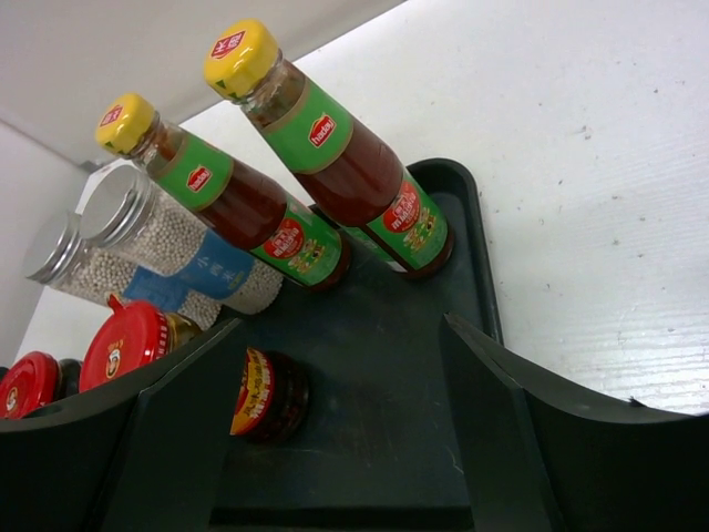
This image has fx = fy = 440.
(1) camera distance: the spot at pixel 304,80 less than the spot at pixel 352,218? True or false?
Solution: true
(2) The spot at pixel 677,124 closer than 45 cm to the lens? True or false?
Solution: true
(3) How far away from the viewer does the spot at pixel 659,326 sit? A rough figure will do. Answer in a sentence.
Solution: It's roughly 22 cm from the lens.
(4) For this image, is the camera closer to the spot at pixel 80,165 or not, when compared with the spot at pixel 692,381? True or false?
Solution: false
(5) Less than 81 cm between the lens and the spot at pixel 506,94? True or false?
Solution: true
